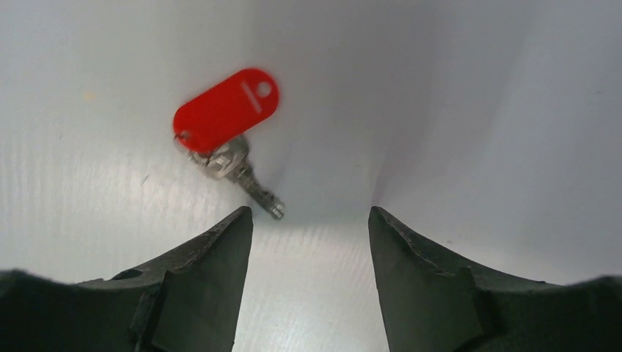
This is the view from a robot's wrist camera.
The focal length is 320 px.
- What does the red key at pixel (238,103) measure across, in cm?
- Roughly 2.2 centimeters.
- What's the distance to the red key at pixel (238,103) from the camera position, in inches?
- Roughly 5.2 inches.
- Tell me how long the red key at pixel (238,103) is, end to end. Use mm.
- Roughly 48 millimeters.
